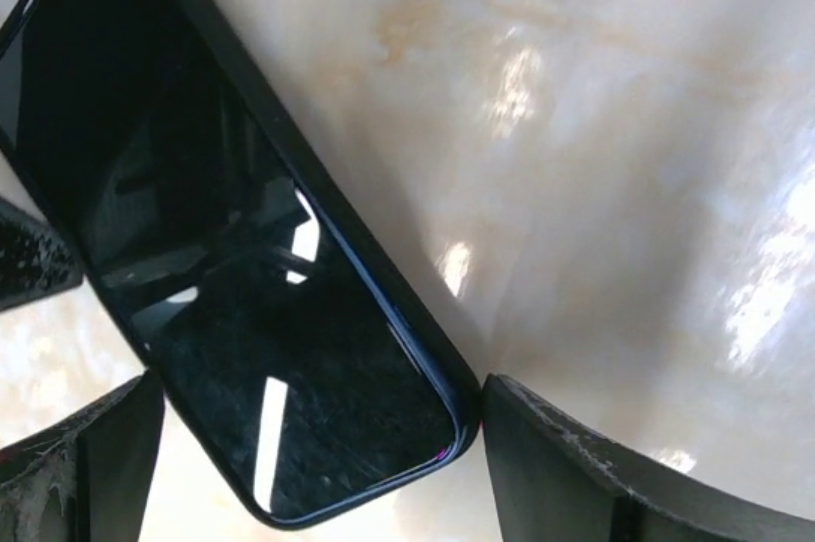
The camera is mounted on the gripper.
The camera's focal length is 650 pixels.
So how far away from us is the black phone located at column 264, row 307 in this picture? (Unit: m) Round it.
Maybe 0.16 m.
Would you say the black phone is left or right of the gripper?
Left for the black phone.
